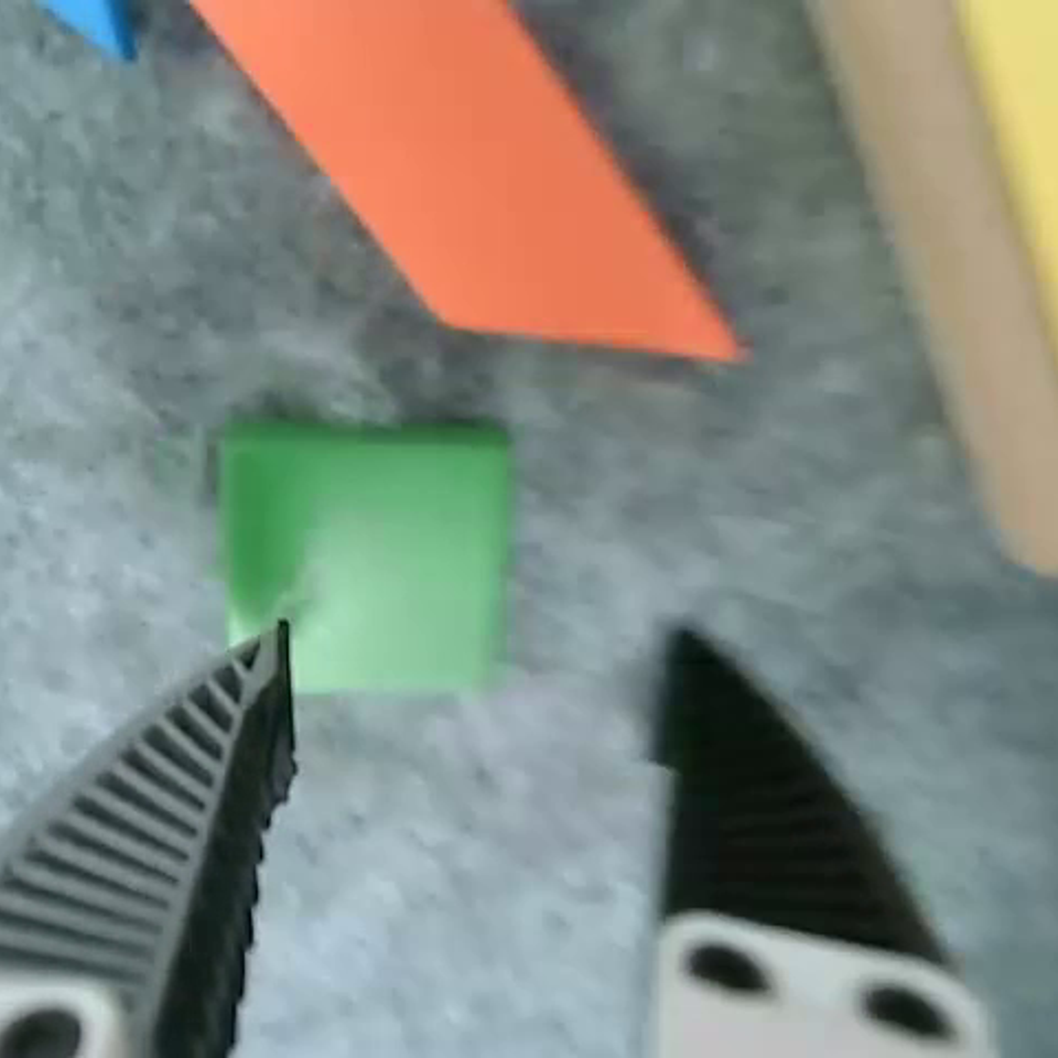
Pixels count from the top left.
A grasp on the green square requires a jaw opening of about 3.6 cm.
